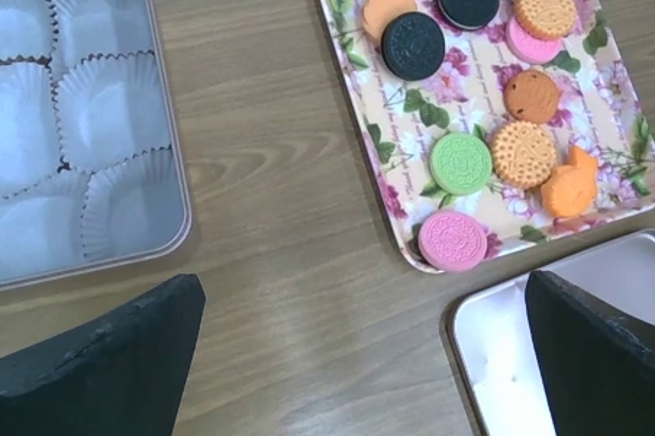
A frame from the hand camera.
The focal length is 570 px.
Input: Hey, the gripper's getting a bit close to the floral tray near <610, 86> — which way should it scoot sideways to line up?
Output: right
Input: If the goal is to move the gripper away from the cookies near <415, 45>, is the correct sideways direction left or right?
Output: left
